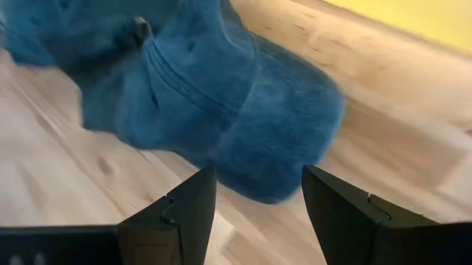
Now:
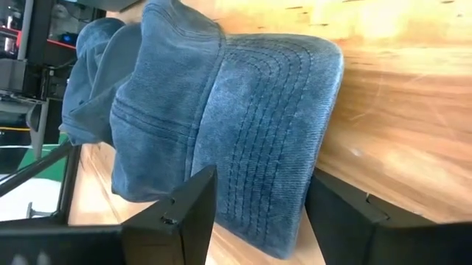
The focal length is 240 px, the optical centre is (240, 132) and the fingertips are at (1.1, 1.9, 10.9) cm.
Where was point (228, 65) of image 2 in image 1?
[264, 71]
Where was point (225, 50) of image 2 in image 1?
[259, 55]
